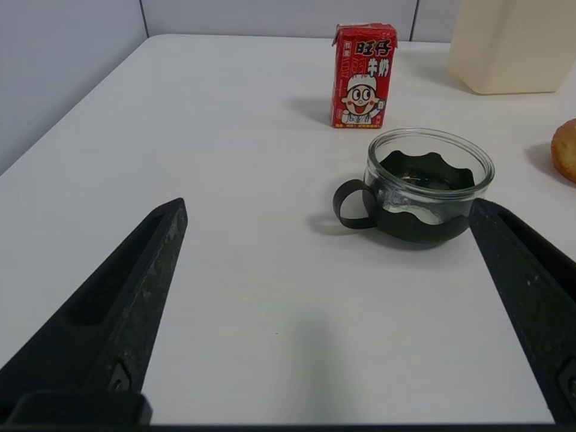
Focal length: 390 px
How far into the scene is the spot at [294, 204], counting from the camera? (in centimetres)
The depth is 27.8 cm.
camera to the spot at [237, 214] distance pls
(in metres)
Looks like 0.271 m.
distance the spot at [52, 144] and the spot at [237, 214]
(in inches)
Roughly 7.8 in in a straight line.
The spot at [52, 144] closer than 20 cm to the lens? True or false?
false
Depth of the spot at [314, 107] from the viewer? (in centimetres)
The camera is 40.2 cm from the spot at [314, 107].
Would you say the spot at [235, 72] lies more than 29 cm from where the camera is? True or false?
true
